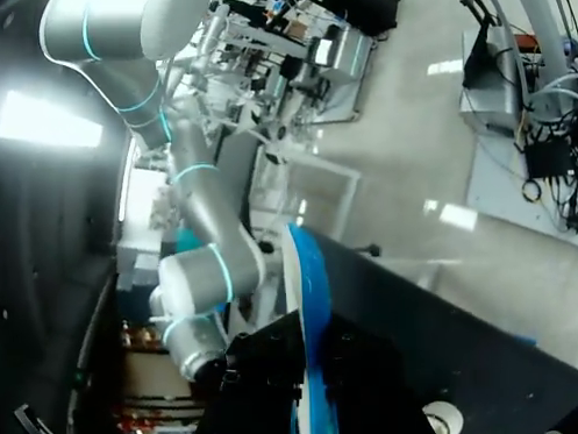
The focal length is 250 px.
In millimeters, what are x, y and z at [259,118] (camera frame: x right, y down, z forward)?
(-448, -1457, 3418)

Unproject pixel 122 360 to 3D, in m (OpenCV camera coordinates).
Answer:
(-3.046, 2.465, 3.068)

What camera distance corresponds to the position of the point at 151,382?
289.6 cm

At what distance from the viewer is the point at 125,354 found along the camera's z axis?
10.502 feet

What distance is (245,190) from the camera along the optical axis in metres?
1.253

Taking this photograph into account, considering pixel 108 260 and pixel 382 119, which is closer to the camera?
pixel 382 119

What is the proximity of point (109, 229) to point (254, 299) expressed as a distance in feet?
14.953

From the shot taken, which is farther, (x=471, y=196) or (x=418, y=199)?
(x=418, y=199)

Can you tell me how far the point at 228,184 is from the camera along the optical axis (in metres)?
1.624

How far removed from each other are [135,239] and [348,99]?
5149 millimetres

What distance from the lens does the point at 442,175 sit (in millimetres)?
1024

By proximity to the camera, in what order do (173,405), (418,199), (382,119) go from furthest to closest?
1. (173,405)
2. (382,119)
3. (418,199)

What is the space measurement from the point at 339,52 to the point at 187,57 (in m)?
1.021

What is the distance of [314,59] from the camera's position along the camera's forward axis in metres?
1.459

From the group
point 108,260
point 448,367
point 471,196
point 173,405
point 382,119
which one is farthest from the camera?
point 108,260

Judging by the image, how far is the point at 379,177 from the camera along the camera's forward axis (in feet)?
4.642

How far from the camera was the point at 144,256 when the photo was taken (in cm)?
469.4

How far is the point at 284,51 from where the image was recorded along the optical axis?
1655 mm

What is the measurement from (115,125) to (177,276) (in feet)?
16.663

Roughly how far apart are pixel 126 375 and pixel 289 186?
13.355ft

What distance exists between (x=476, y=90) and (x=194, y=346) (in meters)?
1.050

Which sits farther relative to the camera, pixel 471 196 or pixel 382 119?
pixel 382 119

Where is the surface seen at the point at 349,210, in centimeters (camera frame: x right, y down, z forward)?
(40.7, -4.8, 162.5)
